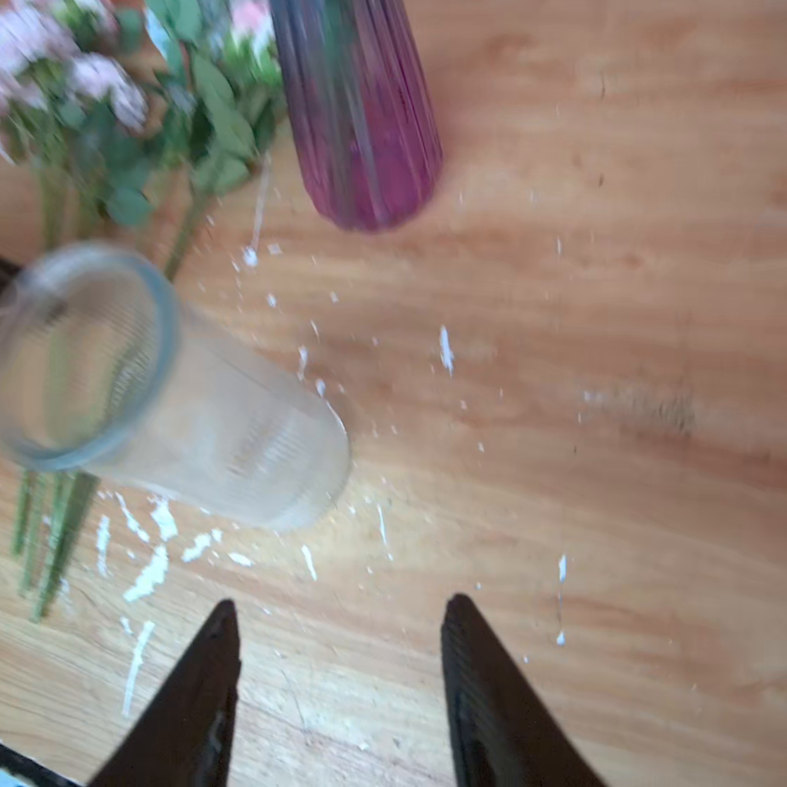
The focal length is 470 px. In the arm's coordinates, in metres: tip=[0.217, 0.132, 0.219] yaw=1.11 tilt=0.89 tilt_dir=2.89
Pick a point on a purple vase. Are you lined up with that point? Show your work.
Purple vase: at (362, 117)
Going straight down, the gripper lands at: (428, 580)
Offset right in the image ≈ -0.011 m
Offset up in the image ≈ 0.237 m
Image right, in the arm's axes = (cos(yaw), sin(yaw)) = (cos(1.11), sin(1.11)) = (0.445, 0.896)
Image up, in the arm's axes = (-sin(yaw), cos(yaw)) = (-0.896, 0.445)
Move = offset right * image right + offset up * image up = -0.011 * (0.445, 0.896) + 0.237 * (-0.896, 0.445) = (-0.217, 0.096) m
Goal = tip + move = (0.217, 0.132) + (-0.217, 0.096) = (0.000, 0.228) m
Length of the move = sqrt((-0.217)^2 + 0.096^2) = 0.237 m
Lined up (within 0.02 m)? 0.237 >= 0.02, so no
